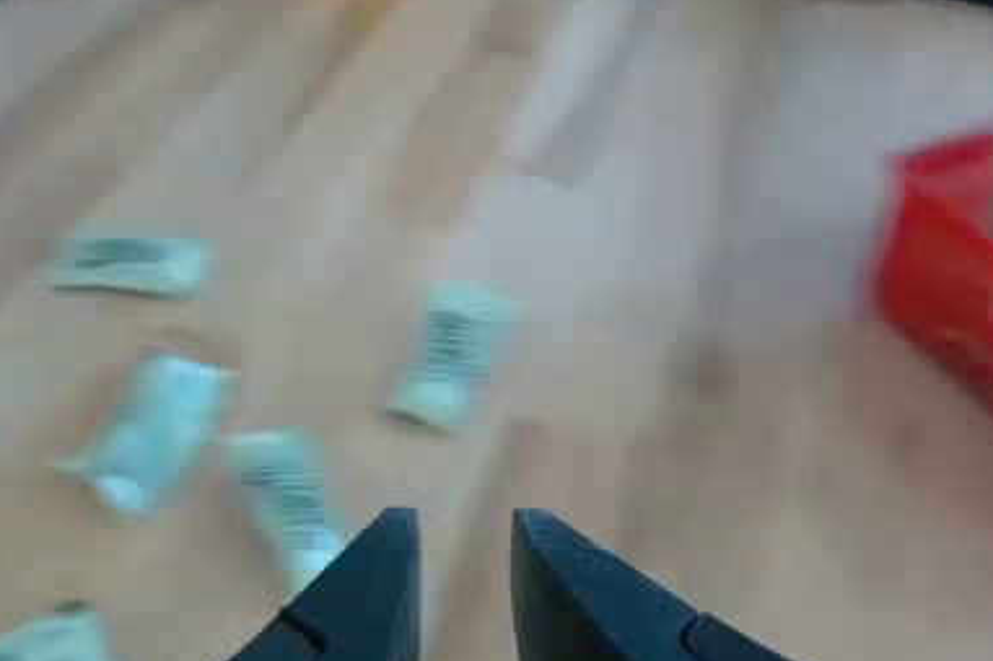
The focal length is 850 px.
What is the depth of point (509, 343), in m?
0.295
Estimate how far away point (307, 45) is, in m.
0.416
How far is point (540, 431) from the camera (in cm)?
27.1
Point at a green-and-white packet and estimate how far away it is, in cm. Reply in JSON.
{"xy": [133, 465], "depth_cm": 24.5}
